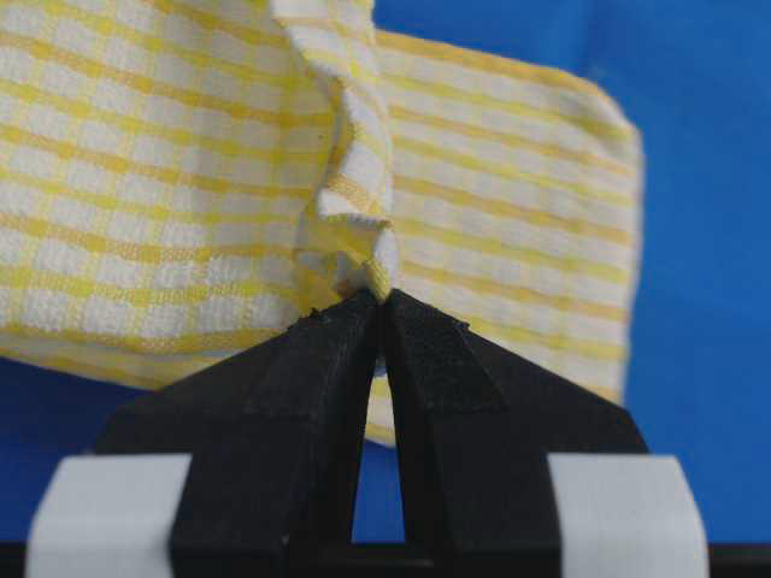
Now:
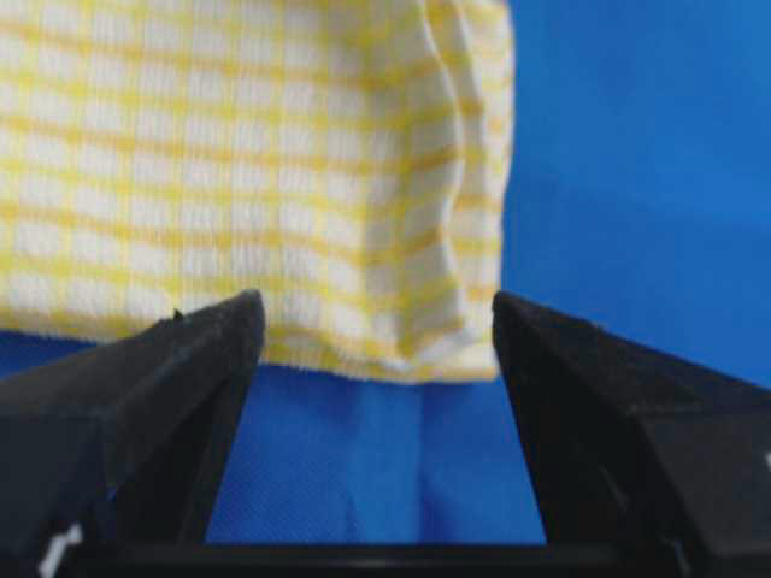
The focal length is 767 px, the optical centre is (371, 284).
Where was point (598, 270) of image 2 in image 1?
[713, 386]
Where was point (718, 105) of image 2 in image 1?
out of view
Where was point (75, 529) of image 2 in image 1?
on the gripper
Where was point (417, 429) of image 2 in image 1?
hidden
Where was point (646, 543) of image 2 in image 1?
on the gripper
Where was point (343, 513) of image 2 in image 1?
out of view
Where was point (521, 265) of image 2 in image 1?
[641, 375]
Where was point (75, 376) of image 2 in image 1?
on the gripper
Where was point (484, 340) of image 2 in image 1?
hidden
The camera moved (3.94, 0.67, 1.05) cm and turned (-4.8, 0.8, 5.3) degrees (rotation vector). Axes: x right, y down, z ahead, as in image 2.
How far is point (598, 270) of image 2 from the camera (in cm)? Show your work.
Match in image 1: (713, 386)
Lens distortion: small
Without the rotation = (713, 386) rotated by (4.8, -0.8, -5.3) degrees = (703, 290)
Disparity in x = 703 - 598 = 105 px
Pixels from centre = 703 - 371 = 332 px
Depth = (focal length * move right - pixels from centre * move ahead) / disparity = (767 * 3.94 - 332 * 1.05) / 105 = (3021.98 - 348.6) / 105 = 2673.38 / 105 = 25.5 cm
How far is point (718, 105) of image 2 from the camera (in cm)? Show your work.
Match in image 1: out of view, so can't triangulate
Depth by eye ~ 27.8 cm
